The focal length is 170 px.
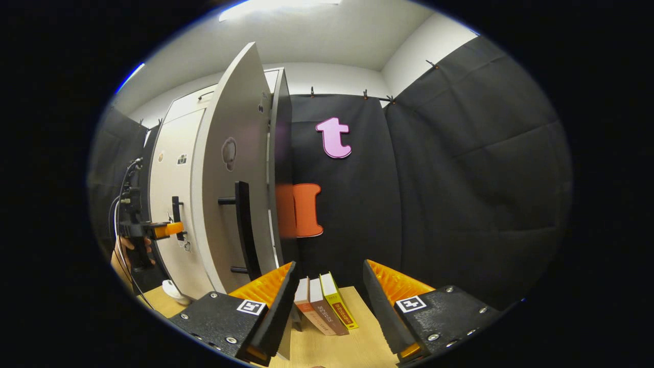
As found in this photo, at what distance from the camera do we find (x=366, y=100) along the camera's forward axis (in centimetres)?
109.8

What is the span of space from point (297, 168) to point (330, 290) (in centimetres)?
72.0

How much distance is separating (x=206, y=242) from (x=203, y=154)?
102mm

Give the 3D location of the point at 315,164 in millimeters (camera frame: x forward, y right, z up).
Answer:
(929, -73, 151)

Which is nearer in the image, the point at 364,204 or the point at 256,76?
the point at 256,76

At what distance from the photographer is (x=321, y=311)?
1.071 feet

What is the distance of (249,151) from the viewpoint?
27.8cm

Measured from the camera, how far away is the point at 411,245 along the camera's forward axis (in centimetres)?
81.7

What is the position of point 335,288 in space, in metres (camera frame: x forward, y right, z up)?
(0.387, 0.022, -0.327)

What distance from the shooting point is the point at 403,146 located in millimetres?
967

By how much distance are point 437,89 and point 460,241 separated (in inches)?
37.14

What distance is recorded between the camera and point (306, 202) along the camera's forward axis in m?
0.87

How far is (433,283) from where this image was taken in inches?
23.42

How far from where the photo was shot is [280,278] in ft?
0.37

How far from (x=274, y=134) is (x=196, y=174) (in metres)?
0.31

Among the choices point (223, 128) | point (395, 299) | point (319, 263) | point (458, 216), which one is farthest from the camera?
point (319, 263)

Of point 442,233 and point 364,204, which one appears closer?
point 442,233

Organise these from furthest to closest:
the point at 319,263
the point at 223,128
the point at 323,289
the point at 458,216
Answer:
the point at 319,263, the point at 458,216, the point at 323,289, the point at 223,128

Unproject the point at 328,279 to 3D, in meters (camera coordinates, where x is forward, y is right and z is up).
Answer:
(0.455, 0.002, -0.336)

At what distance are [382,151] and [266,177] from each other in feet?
2.69

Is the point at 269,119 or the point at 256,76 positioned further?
the point at 269,119

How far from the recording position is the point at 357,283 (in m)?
0.81

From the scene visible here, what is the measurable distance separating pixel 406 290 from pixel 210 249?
0.18 m
